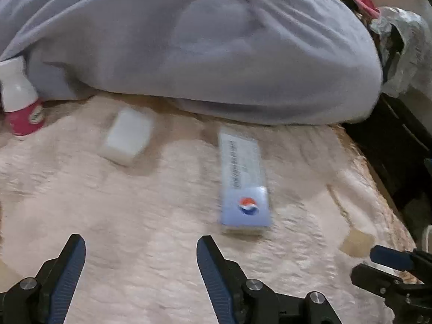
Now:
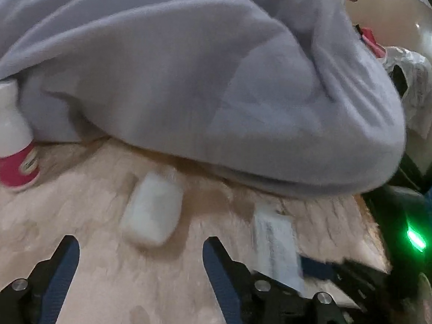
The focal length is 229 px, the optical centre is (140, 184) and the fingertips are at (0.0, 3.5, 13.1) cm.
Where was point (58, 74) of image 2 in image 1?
[52, 48]
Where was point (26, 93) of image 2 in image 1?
[30, 65]
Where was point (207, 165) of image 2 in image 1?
[173, 100]
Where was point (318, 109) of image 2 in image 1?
[251, 37]
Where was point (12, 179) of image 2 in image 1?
[22, 128]
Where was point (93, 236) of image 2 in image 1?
[82, 159]
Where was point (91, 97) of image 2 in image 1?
[77, 61]
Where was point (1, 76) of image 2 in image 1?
[11, 54]
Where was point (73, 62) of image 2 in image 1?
[61, 38]
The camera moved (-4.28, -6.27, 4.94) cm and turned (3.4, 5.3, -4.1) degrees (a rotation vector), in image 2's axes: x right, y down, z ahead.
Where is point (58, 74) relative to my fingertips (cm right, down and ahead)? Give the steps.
Same point in image 1: (52, 48)
Lens distortion: too large to triangulate
Depth ~ 16.8 cm
Right of the camera ~ -6.9 cm
Down from the camera ~ -9.3 cm
Offset = (right, down, depth) - fingertips = (-6.9, -9.3, 16.8) - (0.0, 3.5, 13.1) = (-6.9, -12.8, 3.7) cm
Between the fingers? no
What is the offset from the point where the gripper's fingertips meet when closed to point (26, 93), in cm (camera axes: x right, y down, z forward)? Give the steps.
Same point in image 1: (30, 65)
Lens distortion: too large to triangulate
Depth ~ 17.8 cm
Right of the camera ~ -10.4 cm
Down from the camera ~ -8.3 cm
Offset = (right, down, depth) - fingertips = (-10.4, -8.3, 17.8) - (0.0, 3.5, 13.1) = (-10.4, -11.8, 4.7) cm
Between the fingers? no
